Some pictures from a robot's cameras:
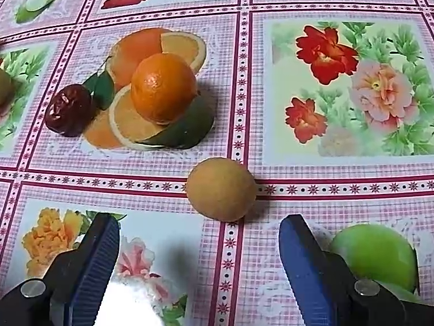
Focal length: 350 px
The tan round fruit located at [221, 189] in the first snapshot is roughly 2.9 centimetres across.
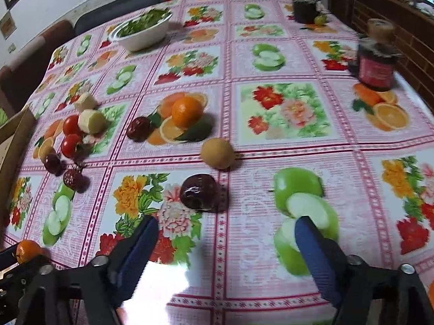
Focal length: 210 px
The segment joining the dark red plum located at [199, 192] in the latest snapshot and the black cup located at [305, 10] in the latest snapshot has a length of 44.2 centimetres.
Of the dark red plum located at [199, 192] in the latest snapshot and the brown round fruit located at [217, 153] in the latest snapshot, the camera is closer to the dark red plum.
